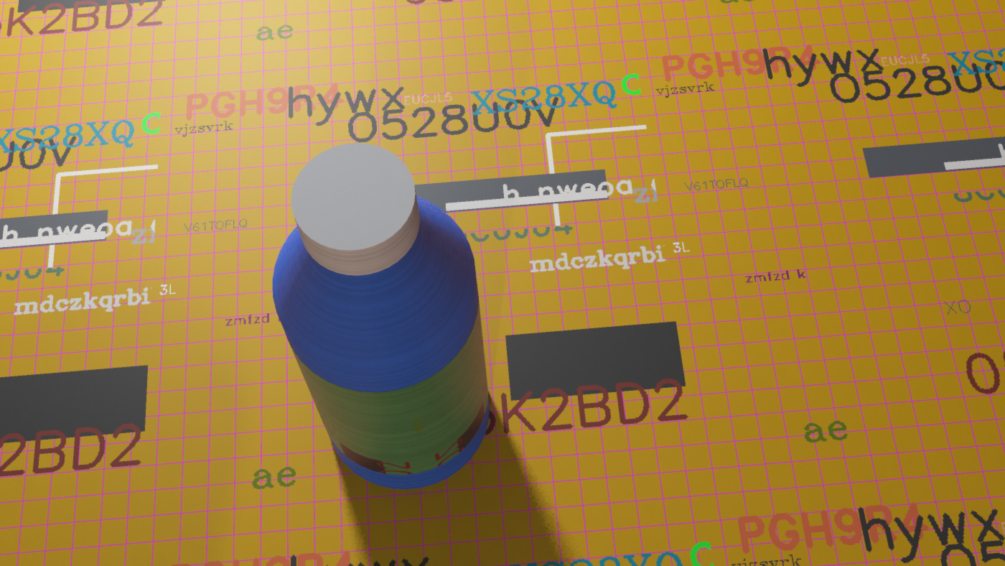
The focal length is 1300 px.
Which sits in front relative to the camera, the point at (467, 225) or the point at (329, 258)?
Between the point at (467, 225) and the point at (329, 258), the one closer to the camera is the point at (329, 258).
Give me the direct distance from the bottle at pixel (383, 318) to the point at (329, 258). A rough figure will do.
Between the bottle at pixel (383, 318) and the point at (329, 258), the distance is 25 mm.
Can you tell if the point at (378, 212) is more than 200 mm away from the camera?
yes
